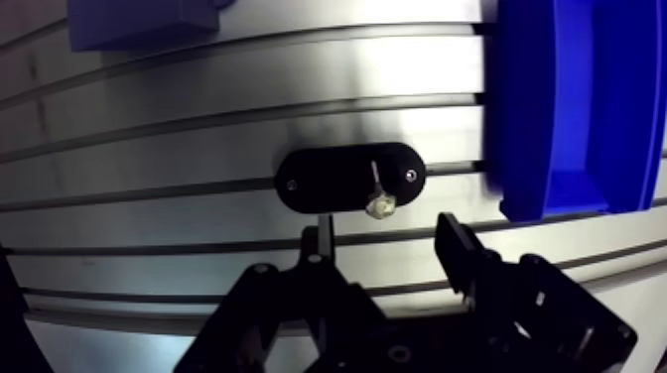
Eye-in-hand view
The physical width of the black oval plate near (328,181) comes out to 4.5 cm.
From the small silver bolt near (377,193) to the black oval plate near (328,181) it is 4.7 cm.
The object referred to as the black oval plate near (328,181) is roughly 10.4 cm long.
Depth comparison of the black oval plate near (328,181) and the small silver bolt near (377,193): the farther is the black oval plate.
